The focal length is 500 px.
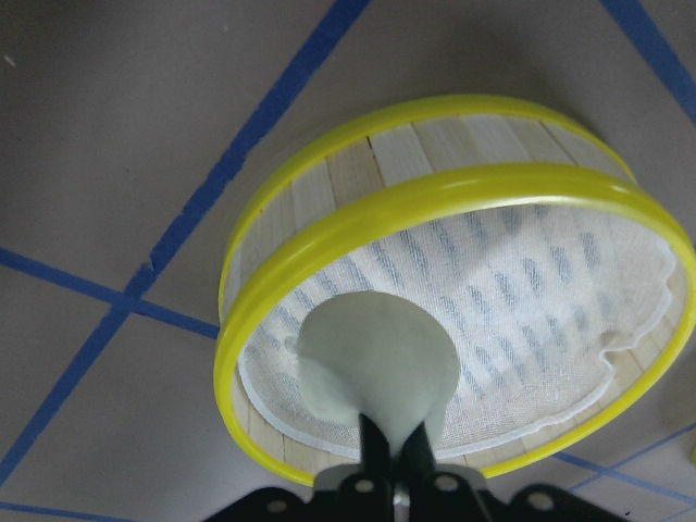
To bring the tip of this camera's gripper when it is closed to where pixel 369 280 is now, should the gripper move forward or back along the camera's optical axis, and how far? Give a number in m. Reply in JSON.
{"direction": "forward", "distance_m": 0.064}

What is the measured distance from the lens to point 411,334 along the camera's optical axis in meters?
0.156

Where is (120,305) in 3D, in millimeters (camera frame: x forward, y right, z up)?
(249, -115, -22)

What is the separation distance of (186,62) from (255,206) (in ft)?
0.195

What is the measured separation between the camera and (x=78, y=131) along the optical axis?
0.617ft

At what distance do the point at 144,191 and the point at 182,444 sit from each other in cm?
20.7

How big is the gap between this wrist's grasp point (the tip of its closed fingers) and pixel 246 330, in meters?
0.064

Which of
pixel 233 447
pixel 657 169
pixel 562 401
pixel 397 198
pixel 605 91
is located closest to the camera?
pixel 397 198

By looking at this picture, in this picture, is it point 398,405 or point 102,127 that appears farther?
point 102,127

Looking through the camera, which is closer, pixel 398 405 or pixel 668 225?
pixel 398 405

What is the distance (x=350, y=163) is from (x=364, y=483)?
0.112 metres

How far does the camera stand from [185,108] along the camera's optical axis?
0.618 feet

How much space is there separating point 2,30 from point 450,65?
0.154 metres

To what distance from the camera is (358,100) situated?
0.197m

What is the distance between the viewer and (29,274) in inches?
9.01

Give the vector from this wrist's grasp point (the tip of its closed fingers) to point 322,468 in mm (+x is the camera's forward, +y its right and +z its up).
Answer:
(118, -29, -57)

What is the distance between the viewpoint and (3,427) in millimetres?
302

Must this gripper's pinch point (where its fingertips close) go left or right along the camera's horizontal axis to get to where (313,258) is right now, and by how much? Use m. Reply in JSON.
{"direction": "left", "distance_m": 0.025}

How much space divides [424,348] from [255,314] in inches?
2.46

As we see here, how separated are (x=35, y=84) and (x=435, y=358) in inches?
6.50

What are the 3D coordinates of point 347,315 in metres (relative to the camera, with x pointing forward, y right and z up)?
(0.157, -0.002, -0.017)

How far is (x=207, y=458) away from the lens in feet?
1.189

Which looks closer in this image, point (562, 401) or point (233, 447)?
point (562, 401)

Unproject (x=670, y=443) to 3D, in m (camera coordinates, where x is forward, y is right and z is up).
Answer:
(0.475, 0.302, -0.174)

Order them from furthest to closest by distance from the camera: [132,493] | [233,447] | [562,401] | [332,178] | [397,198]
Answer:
1. [132,493]
2. [233,447]
3. [562,401]
4. [332,178]
5. [397,198]

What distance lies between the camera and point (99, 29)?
0.166m

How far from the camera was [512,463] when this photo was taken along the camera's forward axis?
0.303 metres
